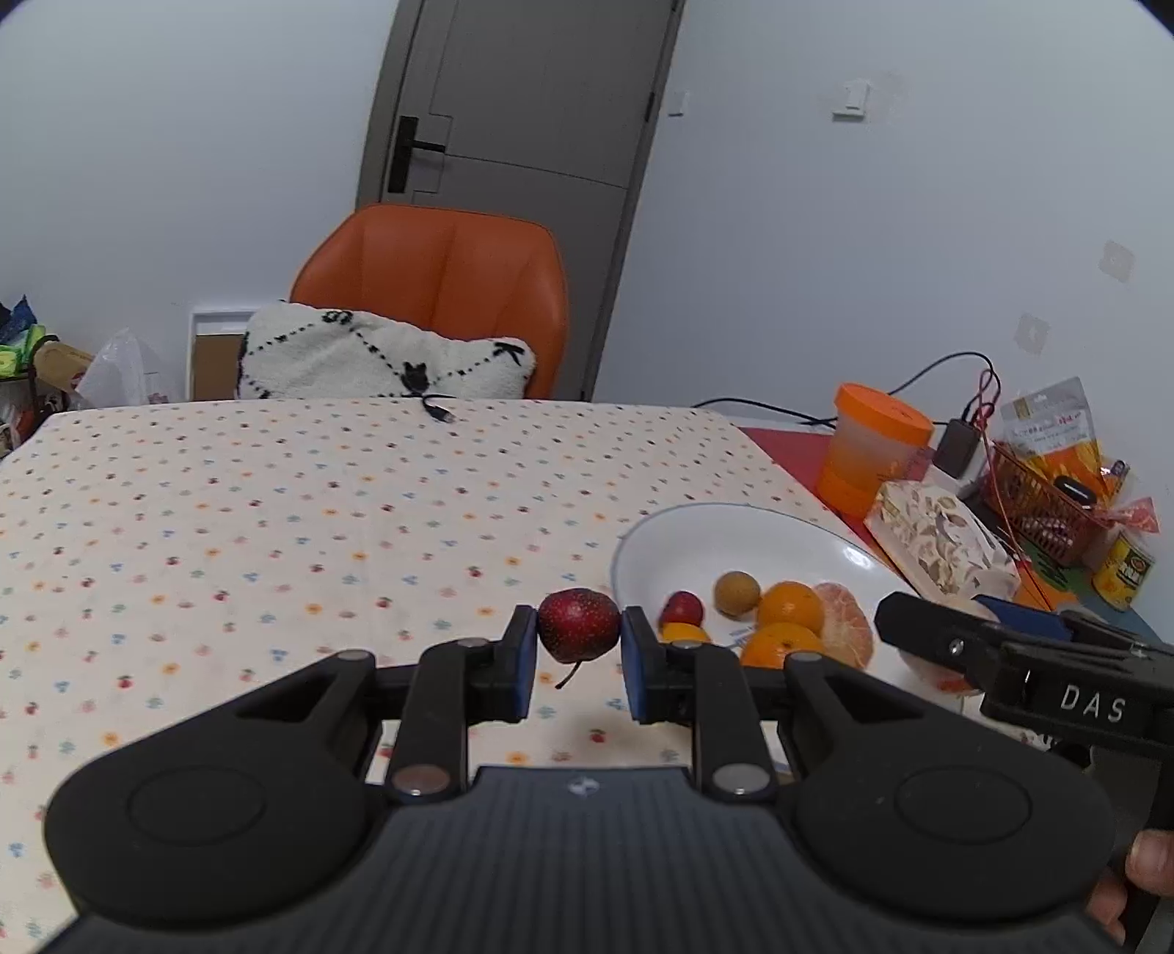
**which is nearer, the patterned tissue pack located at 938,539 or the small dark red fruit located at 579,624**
small dark red fruit

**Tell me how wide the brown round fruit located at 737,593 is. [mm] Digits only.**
26

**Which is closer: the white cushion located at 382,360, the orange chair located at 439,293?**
white cushion

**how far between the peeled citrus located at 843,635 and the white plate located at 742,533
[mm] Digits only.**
93

